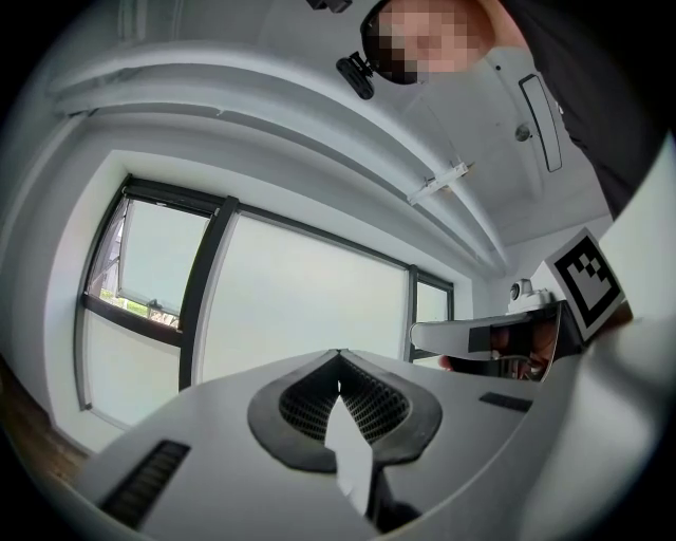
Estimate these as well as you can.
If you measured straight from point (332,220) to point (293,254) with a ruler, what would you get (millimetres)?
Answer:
349 millimetres
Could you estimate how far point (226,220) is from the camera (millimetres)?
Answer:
811 millimetres
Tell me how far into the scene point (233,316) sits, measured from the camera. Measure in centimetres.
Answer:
82.2 centimetres
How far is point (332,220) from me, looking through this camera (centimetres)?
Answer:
99.1 centimetres
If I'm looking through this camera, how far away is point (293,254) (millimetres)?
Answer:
1065 millimetres
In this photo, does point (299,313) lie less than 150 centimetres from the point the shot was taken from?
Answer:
yep
